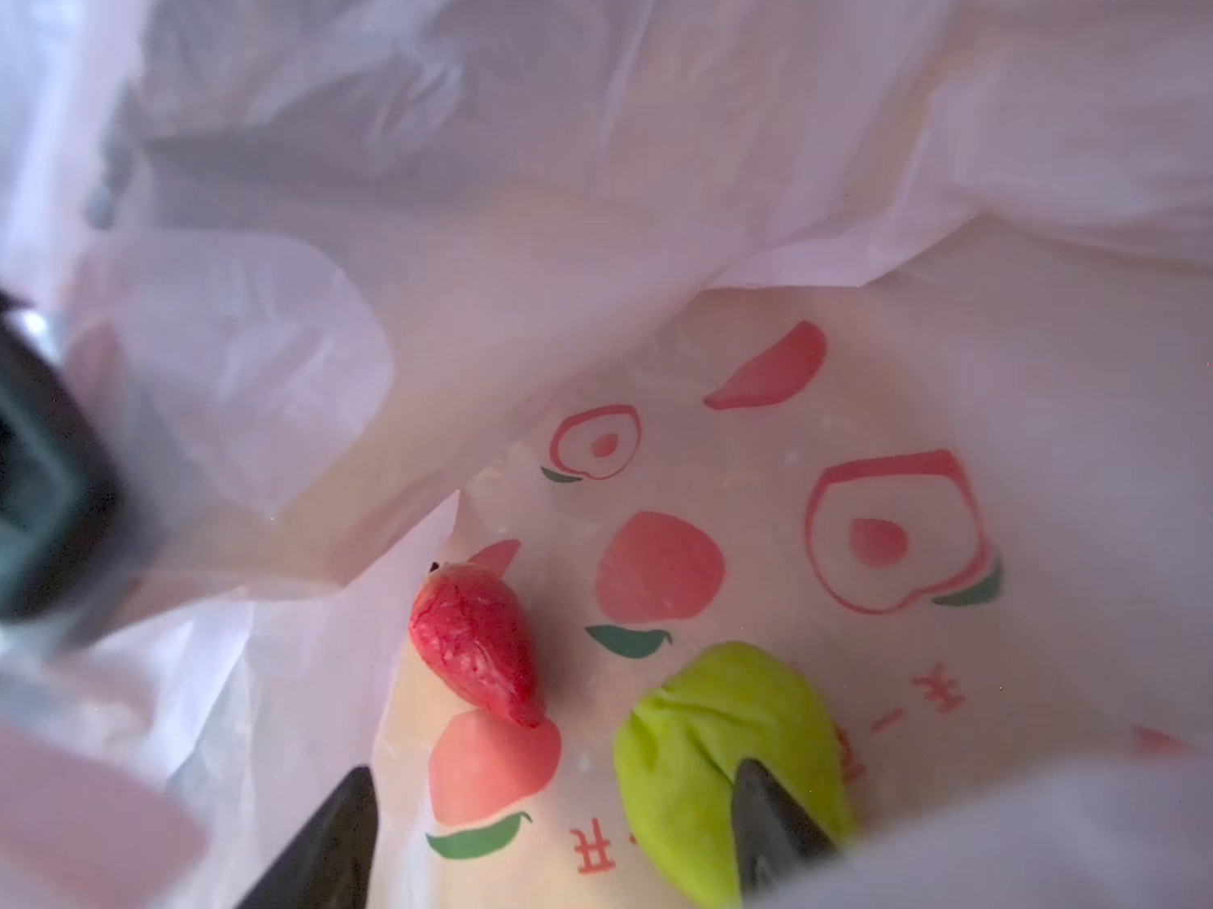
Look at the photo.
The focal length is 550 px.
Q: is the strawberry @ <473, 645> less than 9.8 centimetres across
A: yep
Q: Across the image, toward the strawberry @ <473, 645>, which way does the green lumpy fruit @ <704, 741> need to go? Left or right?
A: left
